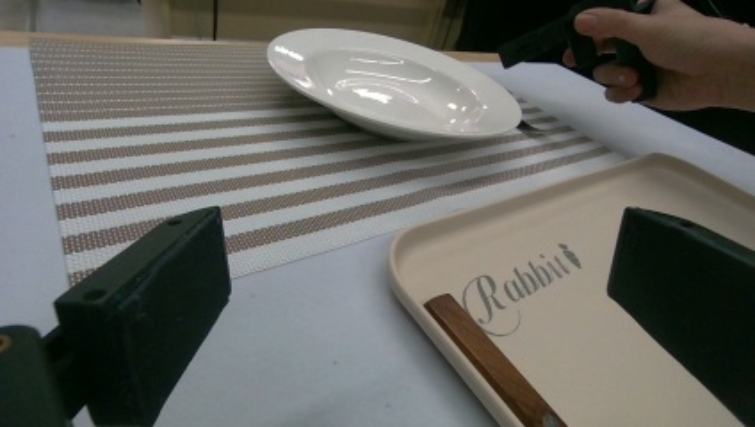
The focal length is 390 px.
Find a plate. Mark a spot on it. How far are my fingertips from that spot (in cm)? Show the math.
Where the fingertips would meet: pixel (411, 220), depth ≈ 11.2 cm
Plate: pixel (392, 79), depth ≈ 38.4 cm
Forward = object depth − fingertip depth = 38.4 − 11.2 = 27.2 cm
Right of the fingertips ≈ 0.5 cm
Down from the fingertips ≈ -13.6 cm
Straight-line distance = √(forward² + right² + down²) = √(27.2² + 0.5² + (-13.6)²) = 30.4 cm
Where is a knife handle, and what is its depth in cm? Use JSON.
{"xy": [485, 360], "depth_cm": 14.7}
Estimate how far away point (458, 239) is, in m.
0.22
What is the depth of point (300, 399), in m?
0.14
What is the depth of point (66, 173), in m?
0.19
